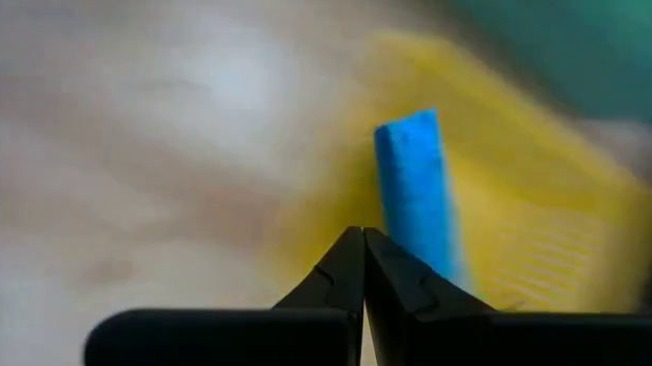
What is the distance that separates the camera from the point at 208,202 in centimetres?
18.1

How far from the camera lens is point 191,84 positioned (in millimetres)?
178

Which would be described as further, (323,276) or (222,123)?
(222,123)

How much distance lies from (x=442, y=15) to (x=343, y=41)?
0.221ft

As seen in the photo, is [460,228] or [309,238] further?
[460,228]

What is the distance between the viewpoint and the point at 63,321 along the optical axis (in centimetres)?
16.5

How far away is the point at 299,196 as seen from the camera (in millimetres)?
192

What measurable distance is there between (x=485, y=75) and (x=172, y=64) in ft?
0.616

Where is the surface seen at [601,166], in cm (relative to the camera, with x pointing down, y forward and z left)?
(-1.2, 24.4, -20.0)

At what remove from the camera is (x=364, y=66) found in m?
0.201

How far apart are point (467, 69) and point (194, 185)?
0.179 metres

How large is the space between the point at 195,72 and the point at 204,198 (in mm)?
66

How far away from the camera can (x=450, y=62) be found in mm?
214

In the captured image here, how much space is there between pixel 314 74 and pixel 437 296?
15.7 cm

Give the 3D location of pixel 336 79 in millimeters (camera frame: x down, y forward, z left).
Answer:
(-60, 197, -6)

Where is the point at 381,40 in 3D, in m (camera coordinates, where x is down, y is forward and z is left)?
(-0.085, 0.203, -0.033)

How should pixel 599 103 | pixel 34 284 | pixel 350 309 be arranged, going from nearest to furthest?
pixel 350 309
pixel 34 284
pixel 599 103

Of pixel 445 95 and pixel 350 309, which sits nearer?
pixel 350 309

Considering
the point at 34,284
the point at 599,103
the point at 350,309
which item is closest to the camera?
the point at 350,309

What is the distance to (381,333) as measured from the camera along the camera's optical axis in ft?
0.264

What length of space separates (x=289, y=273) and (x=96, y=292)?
0.311 feet

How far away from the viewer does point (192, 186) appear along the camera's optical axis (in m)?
0.179

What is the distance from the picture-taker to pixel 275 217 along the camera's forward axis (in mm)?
189
